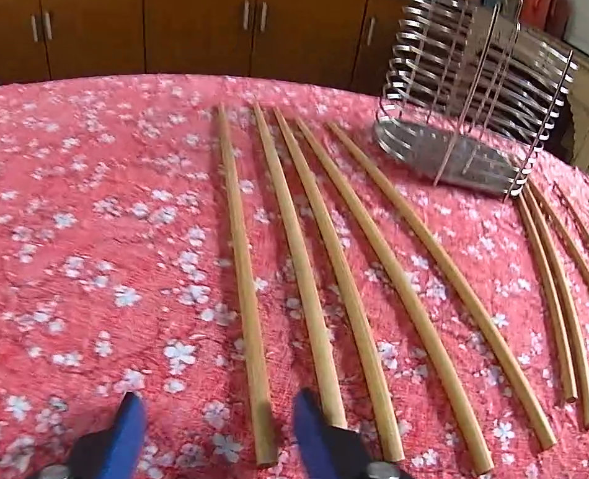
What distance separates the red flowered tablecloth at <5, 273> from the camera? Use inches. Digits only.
5.5
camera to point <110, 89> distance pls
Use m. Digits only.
0.304
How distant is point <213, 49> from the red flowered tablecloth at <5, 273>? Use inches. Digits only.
50.9
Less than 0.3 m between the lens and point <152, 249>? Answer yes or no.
Yes.
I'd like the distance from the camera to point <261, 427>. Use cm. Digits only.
11.4
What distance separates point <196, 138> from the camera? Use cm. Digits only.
25.1
